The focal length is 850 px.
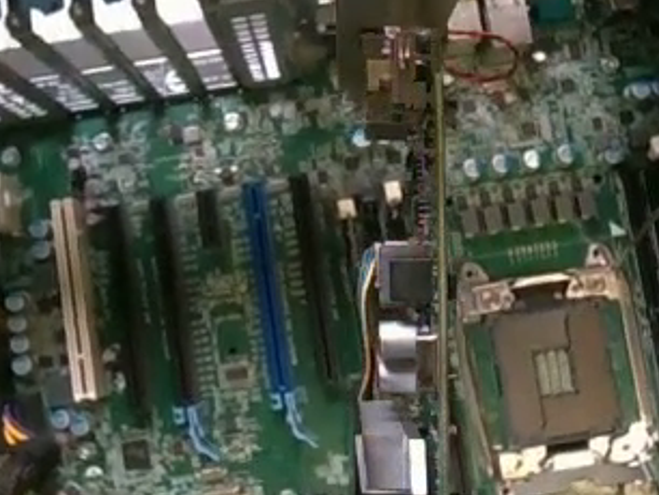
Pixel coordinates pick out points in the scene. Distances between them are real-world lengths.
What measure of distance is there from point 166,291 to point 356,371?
0.293ft

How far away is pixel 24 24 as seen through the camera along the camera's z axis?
0.886 feet

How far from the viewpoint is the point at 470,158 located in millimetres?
368

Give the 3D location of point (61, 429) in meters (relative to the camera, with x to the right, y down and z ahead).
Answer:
(-0.115, 0.078, 0.366)

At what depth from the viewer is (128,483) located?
36.8cm

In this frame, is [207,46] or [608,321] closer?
[207,46]

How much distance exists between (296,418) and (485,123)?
0.501 feet

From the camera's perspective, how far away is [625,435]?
366 mm

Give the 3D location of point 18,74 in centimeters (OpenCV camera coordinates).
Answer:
(-11.6, -6.5, 31.2)

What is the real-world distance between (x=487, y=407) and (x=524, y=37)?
0.157m

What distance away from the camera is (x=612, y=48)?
0.377 meters

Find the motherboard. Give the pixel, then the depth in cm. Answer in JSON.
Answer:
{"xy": [177, 414], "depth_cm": 35.9}

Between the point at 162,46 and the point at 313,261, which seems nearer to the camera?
the point at 162,46

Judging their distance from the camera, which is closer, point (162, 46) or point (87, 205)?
point (162, 46)

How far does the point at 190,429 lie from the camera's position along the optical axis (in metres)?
0.366

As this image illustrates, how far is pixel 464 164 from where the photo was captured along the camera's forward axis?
14.47 inches

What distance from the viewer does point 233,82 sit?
0.364m

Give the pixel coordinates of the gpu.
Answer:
(399, 326)
